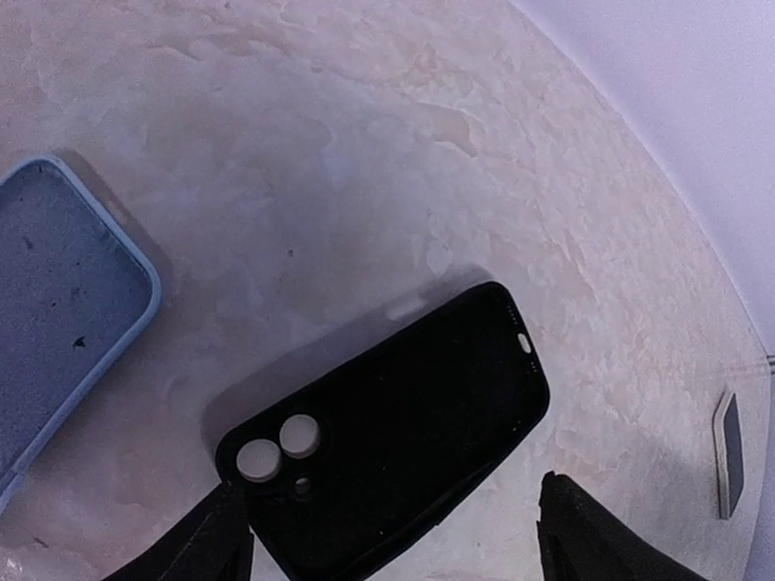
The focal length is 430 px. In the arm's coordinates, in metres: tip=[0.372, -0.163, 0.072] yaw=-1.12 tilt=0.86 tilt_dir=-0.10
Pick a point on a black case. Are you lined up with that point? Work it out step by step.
Black case: pixel (388, 430)
Spot straight below the gripper: (305, 466)
Offset right in the picture ≈ 0.034 m
Offset up in the picture ≈ 0.013 m
Picture right, in the arm's axes = (cos(yaw), sin(yaw)) = (cos(-1.12), sin(-1.12)) = (0.436, -0.900)
Picture up, in the arm's axes = (-sin(yaw), cos(yaw)) = (0.900, 0.436)
Move = offset right * picture right + offset up * picture up = 0.034 * (0.436, -0.900) + 0.013 * (0.900, 0.436) = (0.027, -0.025) m
New position = tip + move = (0.372, -0.163) + (0.027, -0.025) = (0.399, -0.188) m
Distance to move = sqrt(0.027^2 + (-0.025)^2) = 0.037 m
Lined up (within 0.02 m)? 0.037 >= 0.02, so no
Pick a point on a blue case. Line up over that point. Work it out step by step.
Blue case: pixel (61, 314)
Spot straight below the gripper: (305, 466)
Offset right in the picture ≈ -0.090 m
Offset up in the picture ≈ 0.048 m
Picture right, in the arm's axes = (cos(yaw), sin(yaw)) = (cos(-1.12), sin(-1.12)) = (0.436, -0.900)
Picture up, in the arm's axes = (-sin(yaw), cos(yaw)) = (0.900, 0.436)
Move = offset right * picture right + offset up * picture up = -0.090 * (0.436, -0.900) + 0.048 * (0.900, 0.436) = (0.004, 0.102) m
New position = tip + move = (0.372, -0.163) + (0.004, 0.102) = (0.376, -0.061) m
Distance to move = sqrt(0.004^2 + 0.102^2) = 0.102 m
Already lined up (within 0.02 m)? 0.102 >= 0.02, so no
